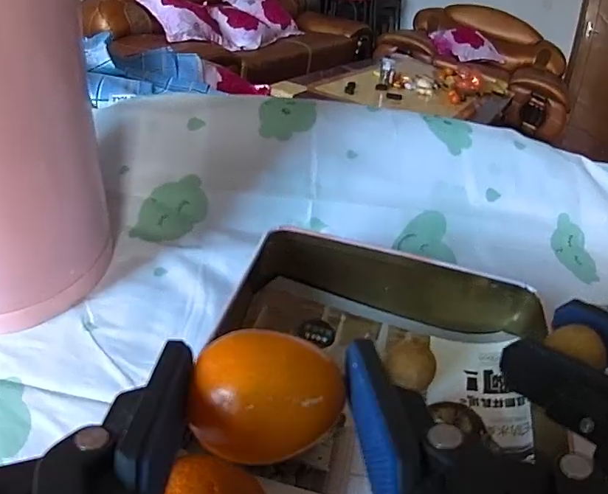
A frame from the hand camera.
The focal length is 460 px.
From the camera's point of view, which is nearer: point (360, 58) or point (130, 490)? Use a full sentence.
Point (360, 58) and point (130, 490) differ in depth, and the closer of them is point (130, 490).

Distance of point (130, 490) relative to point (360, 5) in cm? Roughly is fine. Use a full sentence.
Point (360, 5) and point (130, 490) sit about 409 centimeters from each other.

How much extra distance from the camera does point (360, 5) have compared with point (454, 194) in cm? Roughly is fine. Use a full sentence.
The depth offset of point (360, 5) relative to point (454, 194) is 318 centimeters.

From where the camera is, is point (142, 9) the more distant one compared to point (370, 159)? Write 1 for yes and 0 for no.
1

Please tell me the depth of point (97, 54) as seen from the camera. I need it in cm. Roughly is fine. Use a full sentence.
The estimated depth of point (97, 54) from the camera is 108 centimeters.

